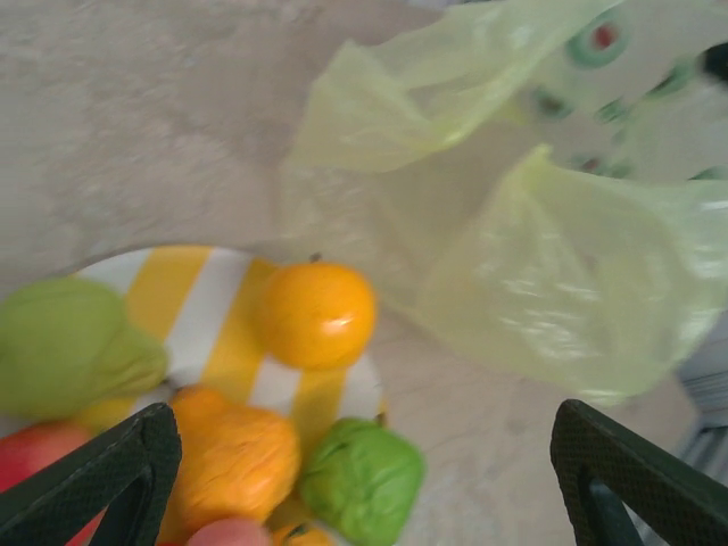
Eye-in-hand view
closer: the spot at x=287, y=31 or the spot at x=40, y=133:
spot at x=40, y=133
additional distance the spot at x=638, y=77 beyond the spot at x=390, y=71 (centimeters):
5.1
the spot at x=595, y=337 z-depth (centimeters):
26.3
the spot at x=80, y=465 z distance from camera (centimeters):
6.8
